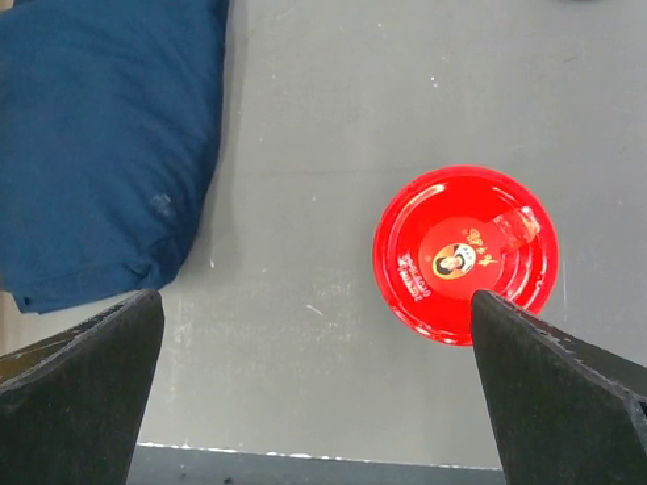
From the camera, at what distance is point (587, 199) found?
0.30 m

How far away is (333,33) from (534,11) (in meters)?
0.13

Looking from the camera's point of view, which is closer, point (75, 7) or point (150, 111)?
point (150, 111)

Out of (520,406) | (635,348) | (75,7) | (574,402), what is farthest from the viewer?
(75,7)

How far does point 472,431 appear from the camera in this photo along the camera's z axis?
1.001 ft

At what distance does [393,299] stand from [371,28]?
22.8cm

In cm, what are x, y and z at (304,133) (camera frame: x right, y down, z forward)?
(-1.3, -7.4, 34.8)

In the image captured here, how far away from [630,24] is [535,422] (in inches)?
11.91

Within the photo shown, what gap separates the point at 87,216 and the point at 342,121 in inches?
6.80

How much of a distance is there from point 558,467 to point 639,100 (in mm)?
284

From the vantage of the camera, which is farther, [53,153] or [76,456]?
[53,153]

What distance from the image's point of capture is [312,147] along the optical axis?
0.35m

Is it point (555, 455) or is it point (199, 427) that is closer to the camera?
point (555, 455)

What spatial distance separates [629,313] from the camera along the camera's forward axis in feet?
0.96

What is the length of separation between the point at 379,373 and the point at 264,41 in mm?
240

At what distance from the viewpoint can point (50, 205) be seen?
332 mm

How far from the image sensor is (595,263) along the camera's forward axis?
299 mm

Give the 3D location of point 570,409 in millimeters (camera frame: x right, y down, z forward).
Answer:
(43, 29, 90)

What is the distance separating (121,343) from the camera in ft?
0.39

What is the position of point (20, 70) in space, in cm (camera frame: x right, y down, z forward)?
(-21.9, -12.4, 36.7)

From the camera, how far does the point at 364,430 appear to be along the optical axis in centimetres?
32.0

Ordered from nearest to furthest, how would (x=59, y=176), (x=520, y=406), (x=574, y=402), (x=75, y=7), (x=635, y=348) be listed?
(x=574, y=402) < (x=520, y=406) < (x=635, y=348) < (x=59, y=176) < (x=75, y=7)

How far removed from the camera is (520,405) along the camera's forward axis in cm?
11.2
